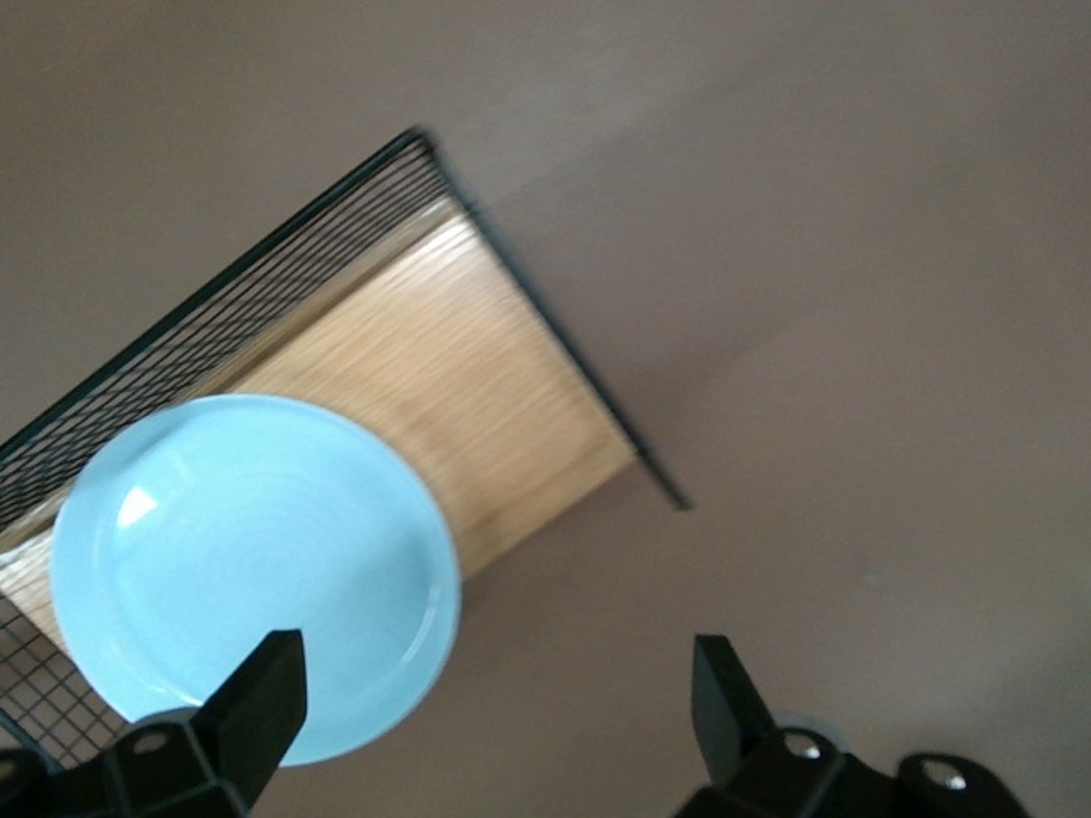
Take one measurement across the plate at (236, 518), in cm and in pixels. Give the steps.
Actual size ~ 18.2 cm
Opposite edges: (58, 516), (456, 629)
Size in pixels = sqrt((456 - 58)**2 + (629 - 516)**2) = 414 px
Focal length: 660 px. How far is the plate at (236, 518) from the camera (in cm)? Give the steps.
Distance from the camera = focal length * actual size / size in pixels = 660 * 18.2 / 414 = 29.0 cm
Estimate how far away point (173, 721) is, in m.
0.113
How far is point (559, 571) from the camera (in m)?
0.500
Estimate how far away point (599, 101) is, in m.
0.438
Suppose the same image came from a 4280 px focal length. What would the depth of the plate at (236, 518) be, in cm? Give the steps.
Distance from the camera = focal length * actual size / size in pixels = 4280 * 18.2 / 414 = 188.2 cm
